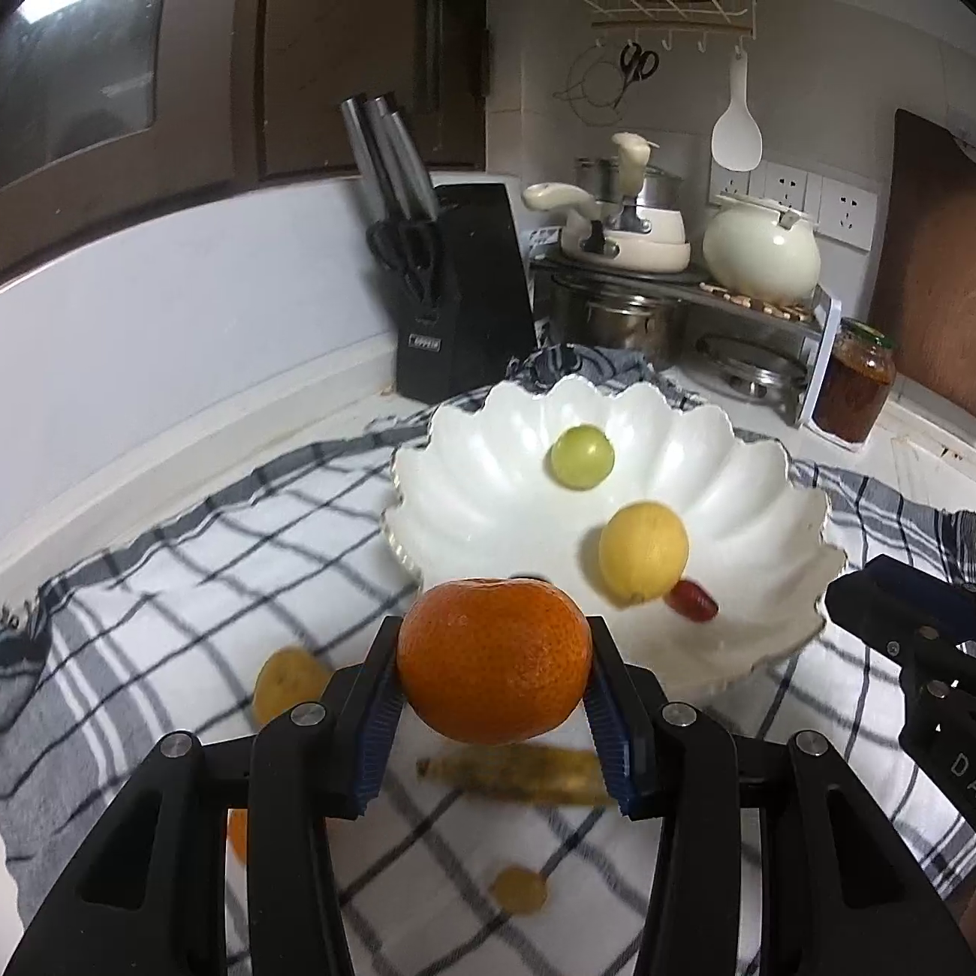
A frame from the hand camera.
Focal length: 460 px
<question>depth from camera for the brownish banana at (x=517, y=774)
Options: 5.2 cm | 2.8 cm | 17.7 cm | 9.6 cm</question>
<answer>17.7 cm</answer>
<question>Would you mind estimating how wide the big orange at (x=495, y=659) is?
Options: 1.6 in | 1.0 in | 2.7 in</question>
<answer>1.6 in</answer>
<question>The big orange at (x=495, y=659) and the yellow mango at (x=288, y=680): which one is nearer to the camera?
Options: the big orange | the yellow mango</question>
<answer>the big orange</answer>
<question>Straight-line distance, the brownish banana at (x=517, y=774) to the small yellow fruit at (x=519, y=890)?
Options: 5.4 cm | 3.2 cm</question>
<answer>5.4 cm</answer>
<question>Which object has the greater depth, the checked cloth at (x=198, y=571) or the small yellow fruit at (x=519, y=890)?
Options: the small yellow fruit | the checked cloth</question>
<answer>the checked cloth</answer>
